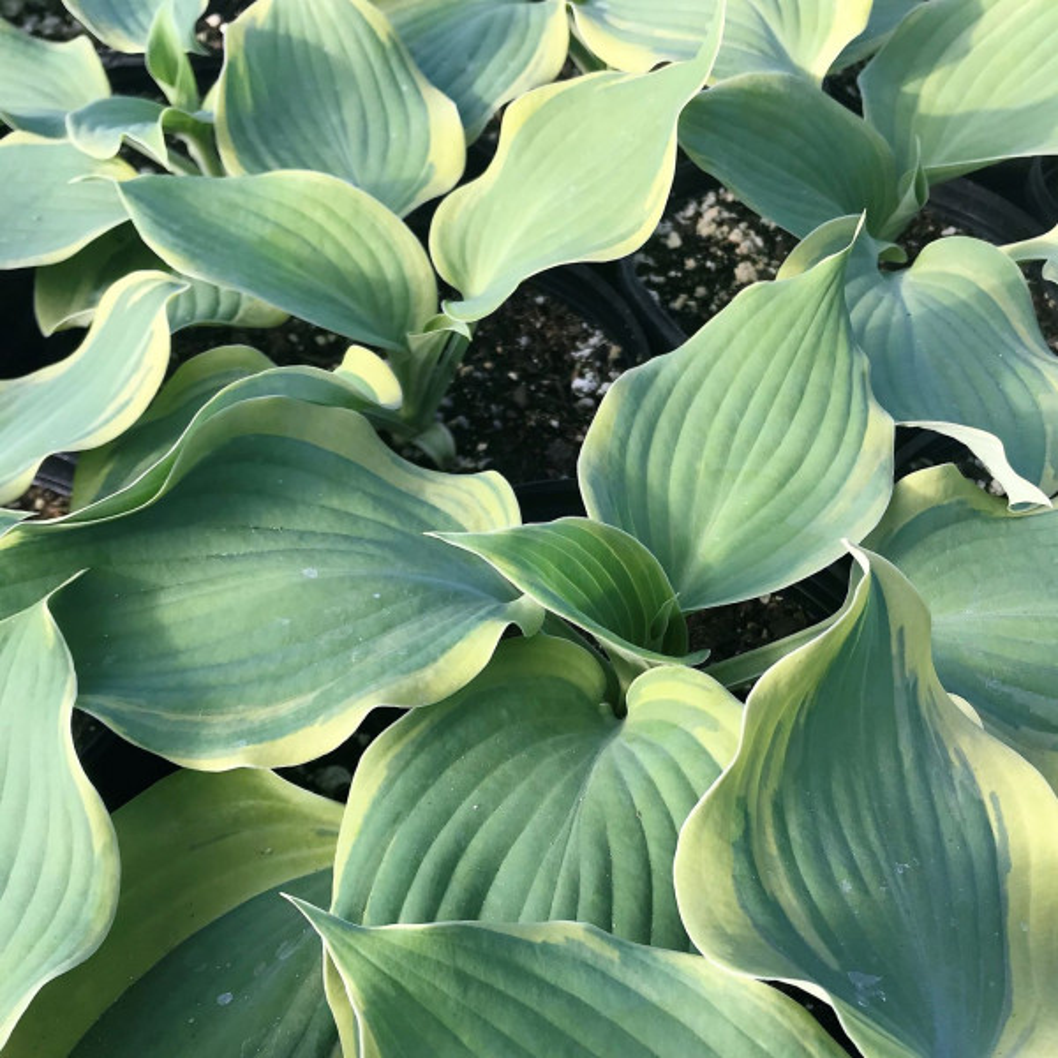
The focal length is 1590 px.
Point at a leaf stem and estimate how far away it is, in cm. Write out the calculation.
Pixel: (764, 656)
Edge pixels: (715, 679), (841, 610)
Size in pixels = sqrt((841 - 715)^2 + (679 - 610)^2) = 144 px
Physical size: about 4.8 cm
Distance from the camera = focal length * physical size / size in pixels = 1590 * 4.8 / 144 = 53.0 cm
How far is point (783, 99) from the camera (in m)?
0.61
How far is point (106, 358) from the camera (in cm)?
57.4
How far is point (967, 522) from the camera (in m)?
0.54
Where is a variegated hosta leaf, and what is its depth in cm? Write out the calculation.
Pixel: (536, 797)
Edge pixels: (335, 861), (737, 734)
Size in pixels = sqrt((737 - 335)^2 + (861 - 734)^2) = 422 px
Physical size: about 12.6 cm
Distance from the camera = focal length * physical size / size in pixels = 1590 * 12.6 / 422 = 47.5 cm
